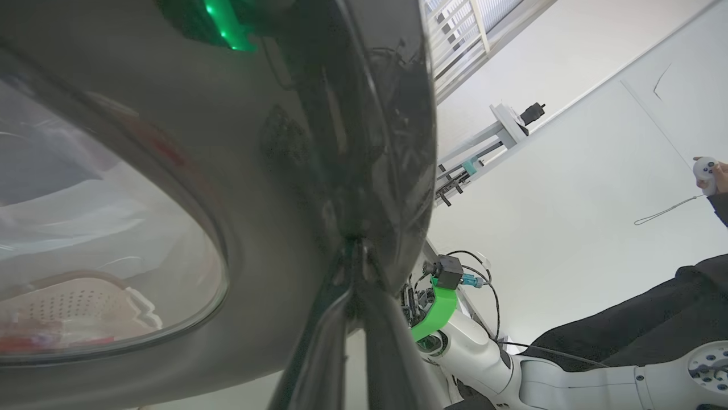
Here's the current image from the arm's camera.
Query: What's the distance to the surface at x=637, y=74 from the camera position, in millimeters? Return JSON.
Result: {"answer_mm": 1046}
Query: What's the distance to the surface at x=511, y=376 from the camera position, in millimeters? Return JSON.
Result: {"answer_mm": 377}
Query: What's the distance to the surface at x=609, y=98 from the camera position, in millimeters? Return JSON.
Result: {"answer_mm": 1104}
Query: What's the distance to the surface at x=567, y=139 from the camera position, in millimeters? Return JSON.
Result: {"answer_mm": 1186}
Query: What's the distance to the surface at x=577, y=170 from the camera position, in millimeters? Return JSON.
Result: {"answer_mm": 1186}
